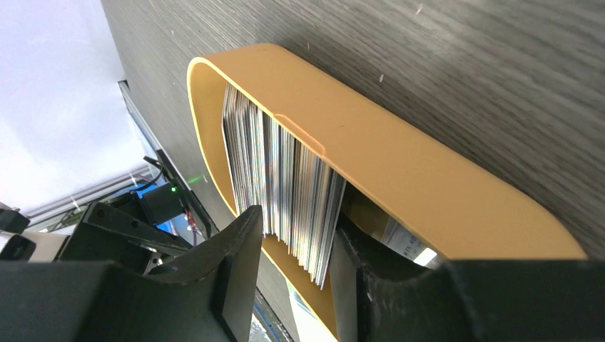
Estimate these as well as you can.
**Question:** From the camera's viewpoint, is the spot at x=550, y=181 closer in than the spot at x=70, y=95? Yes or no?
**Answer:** yes

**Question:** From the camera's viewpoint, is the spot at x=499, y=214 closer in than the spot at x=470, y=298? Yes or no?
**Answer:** no

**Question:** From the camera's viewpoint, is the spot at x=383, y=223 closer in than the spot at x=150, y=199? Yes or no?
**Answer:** yes

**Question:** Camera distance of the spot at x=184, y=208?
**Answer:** 550 mm

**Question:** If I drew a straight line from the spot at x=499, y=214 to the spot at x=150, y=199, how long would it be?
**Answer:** 537 mm

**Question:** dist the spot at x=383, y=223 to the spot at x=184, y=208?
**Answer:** 479 mm

